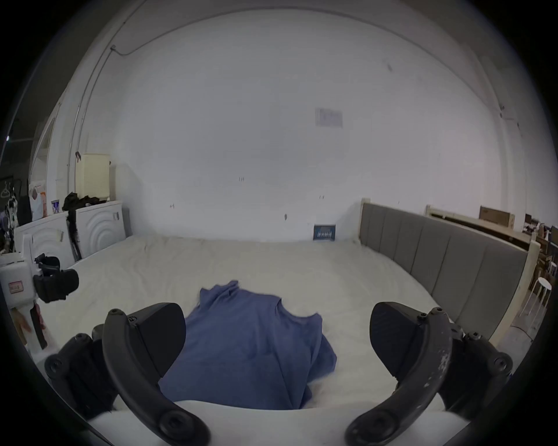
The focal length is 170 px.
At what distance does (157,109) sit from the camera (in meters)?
1.031

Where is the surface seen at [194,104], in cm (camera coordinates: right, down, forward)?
(-71.6, -101.1, 104.5)

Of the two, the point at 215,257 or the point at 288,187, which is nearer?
the point at 215,257

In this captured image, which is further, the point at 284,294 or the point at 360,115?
the point at 360,115

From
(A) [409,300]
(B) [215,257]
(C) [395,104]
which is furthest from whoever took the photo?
(C) [395,104]

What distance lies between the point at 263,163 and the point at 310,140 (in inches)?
15.73

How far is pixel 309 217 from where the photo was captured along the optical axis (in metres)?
1.250

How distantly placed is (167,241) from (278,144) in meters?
1.117

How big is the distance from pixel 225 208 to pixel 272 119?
78.0cm

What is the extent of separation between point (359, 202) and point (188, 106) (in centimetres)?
166.2

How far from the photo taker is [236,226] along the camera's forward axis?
4.145 ft

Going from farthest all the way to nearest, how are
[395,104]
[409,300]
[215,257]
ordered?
[395,104] > [215,257] > [409,300]

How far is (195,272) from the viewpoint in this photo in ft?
2.294

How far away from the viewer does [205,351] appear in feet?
1.014

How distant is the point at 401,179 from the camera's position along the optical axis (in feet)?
3.852

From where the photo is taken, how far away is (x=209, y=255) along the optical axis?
902 millimetres

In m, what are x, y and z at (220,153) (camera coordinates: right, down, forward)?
(-0.455, -0.541, 1.150)

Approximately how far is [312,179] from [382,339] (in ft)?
3.981

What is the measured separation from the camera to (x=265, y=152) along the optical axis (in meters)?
1.152

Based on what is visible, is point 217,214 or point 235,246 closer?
point 235,246

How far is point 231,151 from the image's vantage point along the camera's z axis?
1.147m

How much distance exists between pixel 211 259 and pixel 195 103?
4.195ft

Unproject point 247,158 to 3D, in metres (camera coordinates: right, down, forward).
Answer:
(-0.237, -0.490, 1.160)
